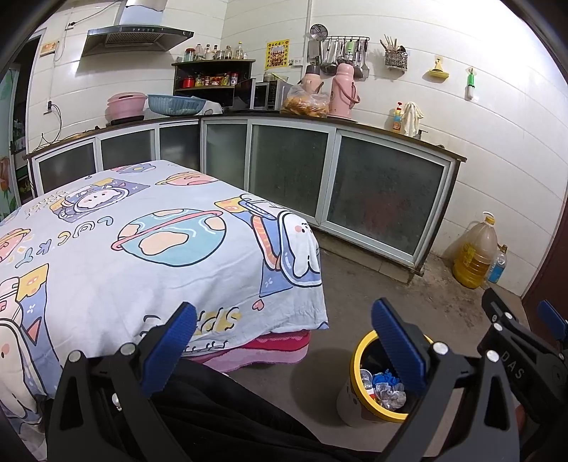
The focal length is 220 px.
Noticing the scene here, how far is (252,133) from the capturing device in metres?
1.273

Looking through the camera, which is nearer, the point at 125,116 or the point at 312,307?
the point at 312,307

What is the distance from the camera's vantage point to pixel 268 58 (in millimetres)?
1495

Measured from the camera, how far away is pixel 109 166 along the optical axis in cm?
105.4

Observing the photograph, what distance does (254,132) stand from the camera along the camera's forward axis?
4.175 ft

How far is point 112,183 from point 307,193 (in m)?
0.997

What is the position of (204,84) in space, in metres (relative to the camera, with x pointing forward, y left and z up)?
(1.698, 0.820, 1.615)

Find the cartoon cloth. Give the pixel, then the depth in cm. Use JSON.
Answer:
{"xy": [107, 256], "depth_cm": 21.8}

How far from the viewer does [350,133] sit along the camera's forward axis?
94.2 centimetres

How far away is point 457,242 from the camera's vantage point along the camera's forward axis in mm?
1254

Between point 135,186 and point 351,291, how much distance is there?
3.251ft

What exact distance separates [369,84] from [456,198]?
1027 millimetres

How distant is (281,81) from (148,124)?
39.58 inches

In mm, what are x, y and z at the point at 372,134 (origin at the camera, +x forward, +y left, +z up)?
(886, -418, 511)

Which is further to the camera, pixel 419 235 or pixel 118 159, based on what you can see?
pixel 118 159

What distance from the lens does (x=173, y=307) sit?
220mm

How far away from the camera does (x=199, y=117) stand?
1481mm

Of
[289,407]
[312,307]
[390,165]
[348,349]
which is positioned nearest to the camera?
[312,307]
